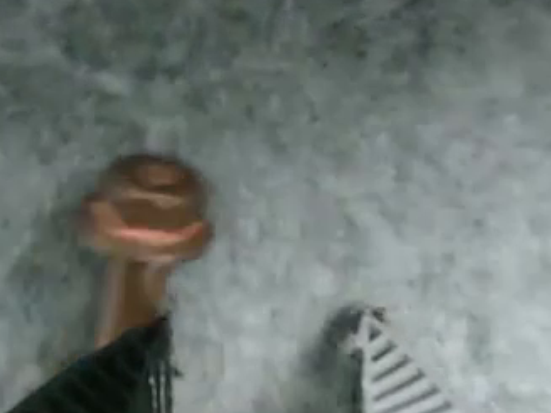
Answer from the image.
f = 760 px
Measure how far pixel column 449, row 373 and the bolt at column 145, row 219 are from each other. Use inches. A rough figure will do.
2 in
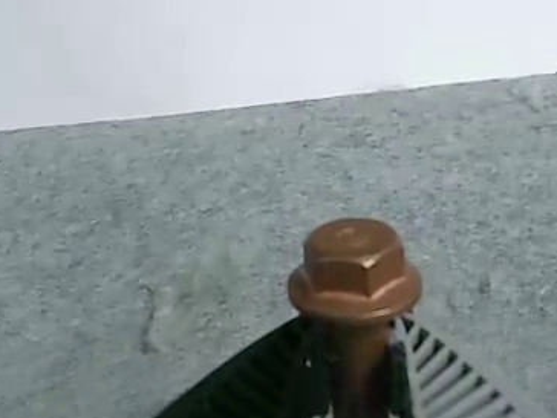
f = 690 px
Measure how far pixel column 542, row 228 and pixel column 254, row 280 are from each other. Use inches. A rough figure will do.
5 in
